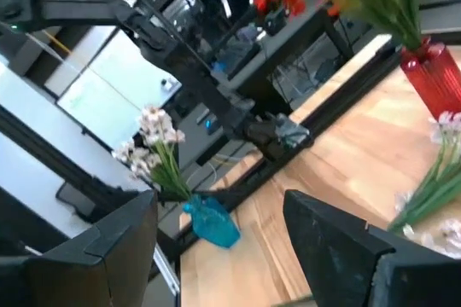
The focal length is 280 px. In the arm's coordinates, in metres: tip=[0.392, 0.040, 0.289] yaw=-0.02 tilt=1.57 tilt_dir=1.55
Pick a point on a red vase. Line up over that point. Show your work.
Red vase: pixel (429, 67)
Spot straight below the gripper: below the picture
Gap right in the picture ≈ 0.237 m
Gap up in the picture ≈ 0.288 m
Picture right, in the arm's axes = (cos(yaw), sin(yaw)) = (cos(-0.02), sin(-0.02)) = (1.000, -0.020)
Picture up, in the arm's axes = (-sin(yaw), cos(yaw)) = (0.020, 1.000)
Move = gap right · picture right + gap up · picture up = 0.237 · (1.000, -0.020) + 0.288 · (0.020, 1.000) = (0.243, 0.283) m
Target = tip + move = (0.392, 0.040) + (0.243, 0.283) = (0.635, 0.323) m
Distance to move = √(0.243² + 0.283²) = 0.373 m
Lined up to begin with (within 0.02 m)? 0.373 ≥ 0.02, so no
